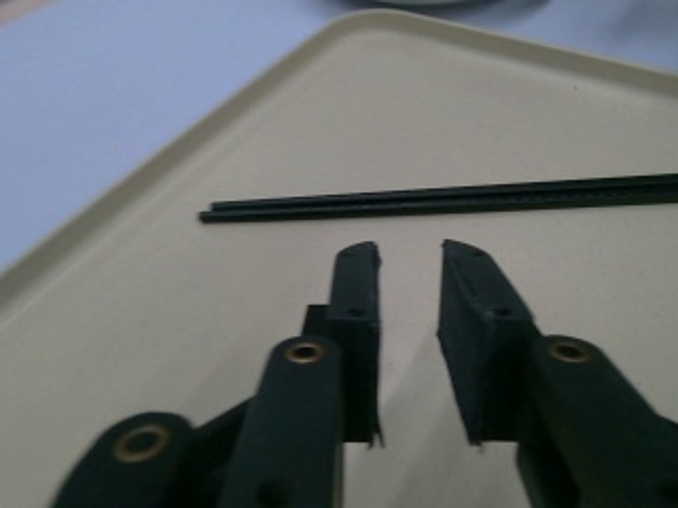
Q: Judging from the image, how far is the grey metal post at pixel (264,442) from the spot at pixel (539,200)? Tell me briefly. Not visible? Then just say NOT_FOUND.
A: NOT_FOUND
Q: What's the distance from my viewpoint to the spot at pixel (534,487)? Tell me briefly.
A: Depth: 7.0 centimetres.
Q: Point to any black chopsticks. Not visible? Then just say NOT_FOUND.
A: (505,195)
